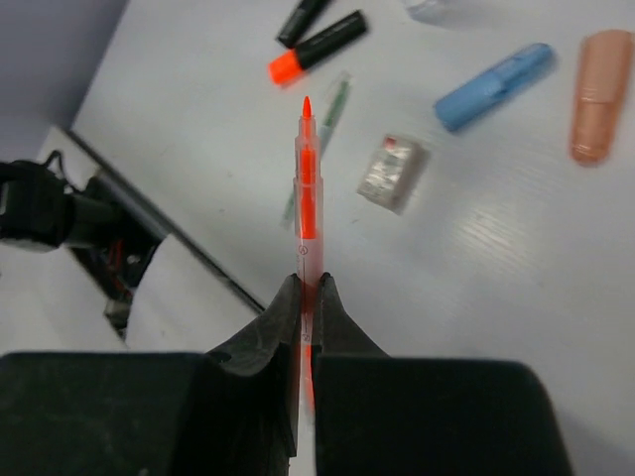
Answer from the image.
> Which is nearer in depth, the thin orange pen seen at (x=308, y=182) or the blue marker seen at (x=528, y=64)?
The closer one is the thin orange pen.
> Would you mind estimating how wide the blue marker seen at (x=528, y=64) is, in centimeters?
Around 2.4 cm, I'd say.
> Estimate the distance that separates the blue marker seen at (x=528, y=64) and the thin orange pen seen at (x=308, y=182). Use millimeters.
About 223 mm.
